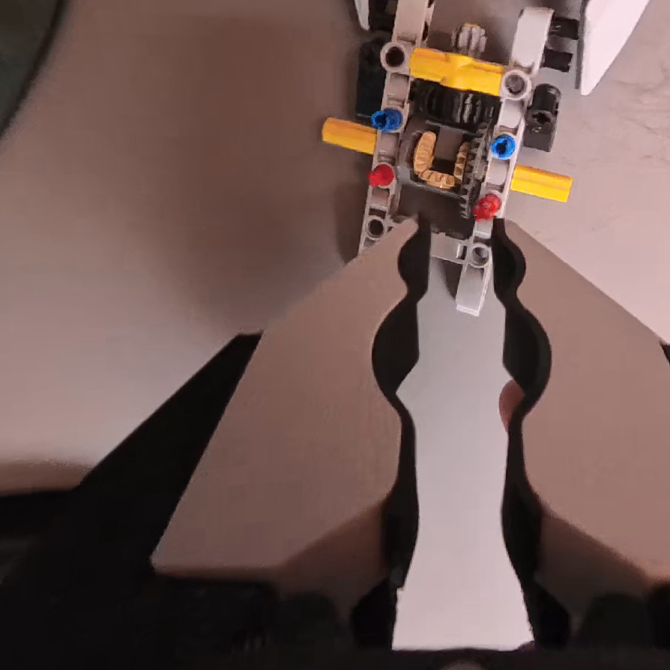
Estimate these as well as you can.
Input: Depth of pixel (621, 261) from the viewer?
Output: From where the picture was taken, pixel (621, 261) is about 16.5 cm away.
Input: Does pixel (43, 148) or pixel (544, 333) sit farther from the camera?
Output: Of the pair pixel (43, 148) and pixel (544, 333), the one farther out is pixel (43, 148).
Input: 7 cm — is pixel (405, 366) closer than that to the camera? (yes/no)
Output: No.
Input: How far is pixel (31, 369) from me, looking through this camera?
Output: The photo places pixel (31, 369) at a depth of 23.9 cm.
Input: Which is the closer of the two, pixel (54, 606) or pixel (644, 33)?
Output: From the camera's viewpoint, the closer of pixel (54, 606) and pixel (644, 33) is pixel (54, 606).
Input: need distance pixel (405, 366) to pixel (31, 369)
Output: The vector from pixel (405, 366) to pixel (31, 369) has a length of 17.4 cm.
